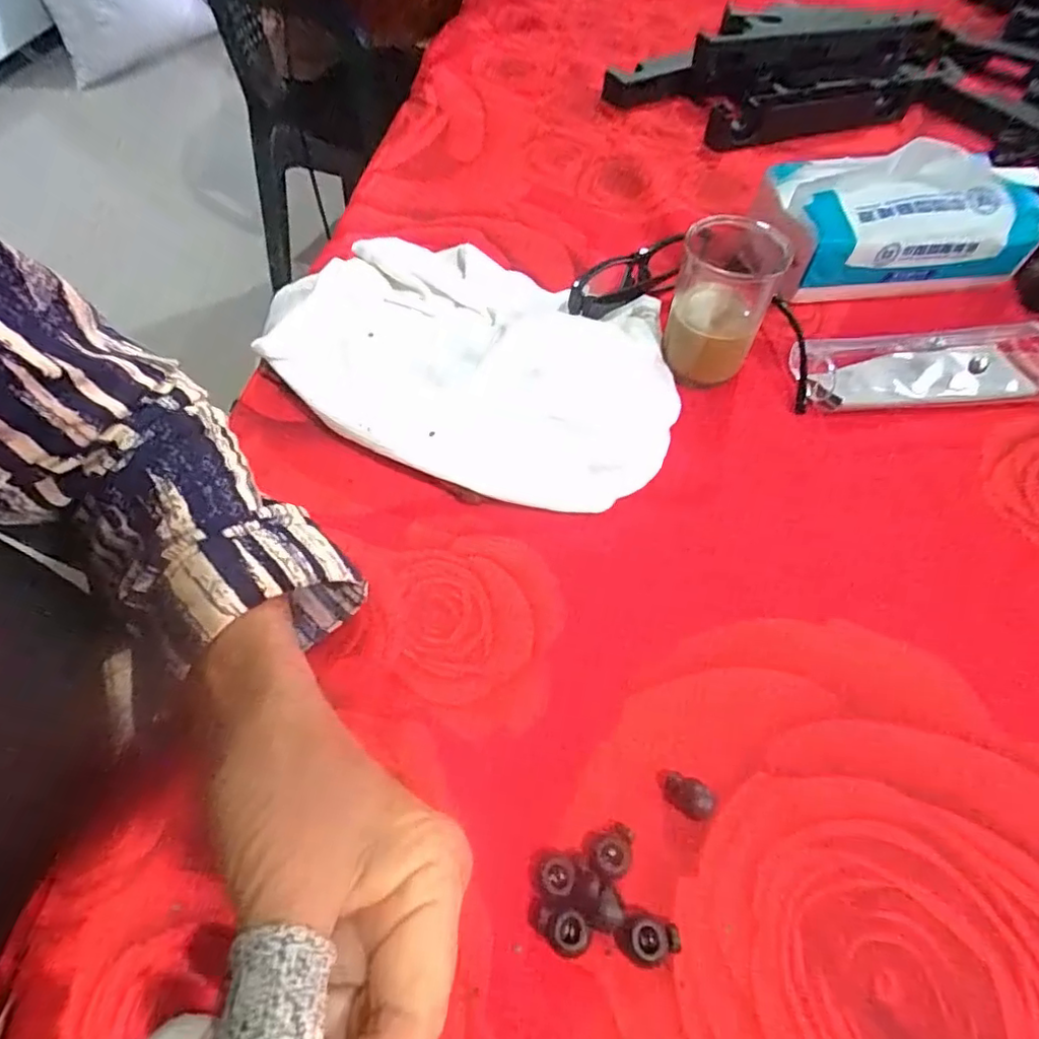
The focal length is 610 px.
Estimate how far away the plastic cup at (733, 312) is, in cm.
34.6
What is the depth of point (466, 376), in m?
0.333
